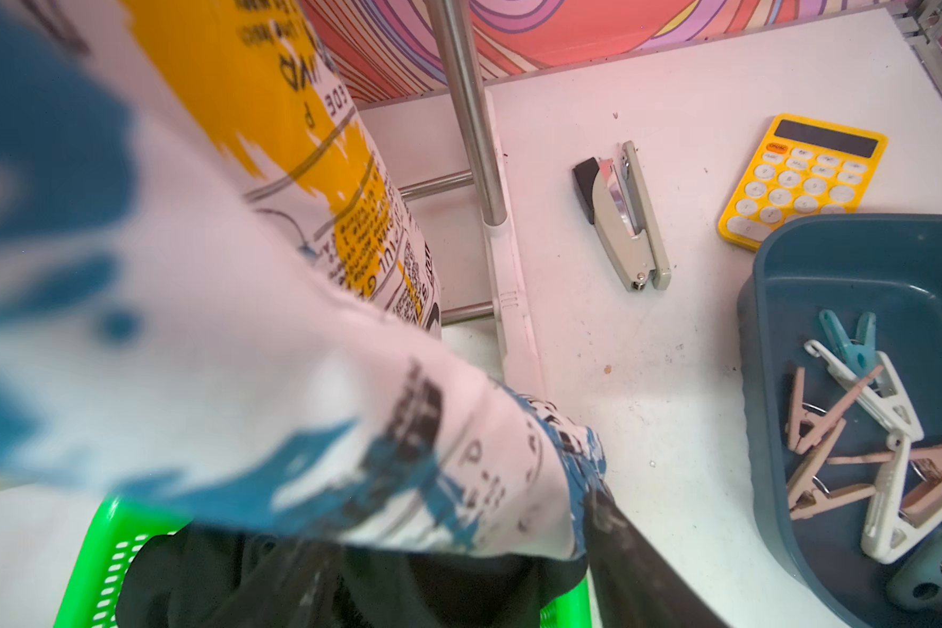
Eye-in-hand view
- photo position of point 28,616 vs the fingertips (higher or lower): lower
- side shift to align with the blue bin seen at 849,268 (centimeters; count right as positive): 31.6
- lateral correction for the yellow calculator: right
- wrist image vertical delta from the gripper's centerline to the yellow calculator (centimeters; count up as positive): 5.4
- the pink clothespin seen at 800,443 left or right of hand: right
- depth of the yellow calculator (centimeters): 33.2
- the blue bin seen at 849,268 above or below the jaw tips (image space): above
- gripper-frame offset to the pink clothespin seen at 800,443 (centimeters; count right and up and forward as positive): [24.4, -10.7, 12.9]
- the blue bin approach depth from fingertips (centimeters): 21.4
